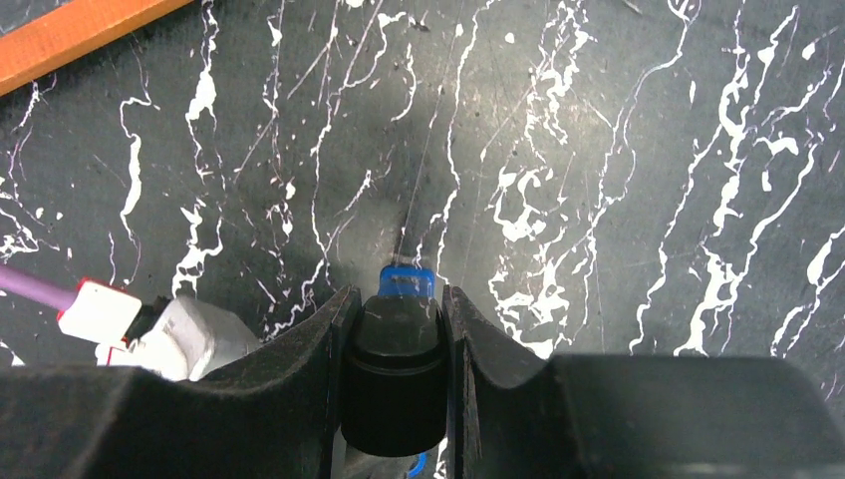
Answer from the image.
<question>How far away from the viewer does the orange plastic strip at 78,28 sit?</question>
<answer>20.5 centimeters.</answer>
